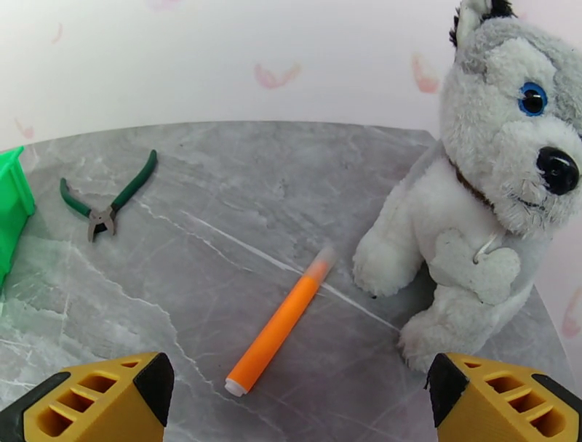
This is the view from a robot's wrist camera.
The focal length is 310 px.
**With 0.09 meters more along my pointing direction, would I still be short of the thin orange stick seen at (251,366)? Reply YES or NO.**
NO

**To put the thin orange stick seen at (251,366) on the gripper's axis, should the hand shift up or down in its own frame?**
It's down.

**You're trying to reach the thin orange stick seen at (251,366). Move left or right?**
Left, judging by the image.

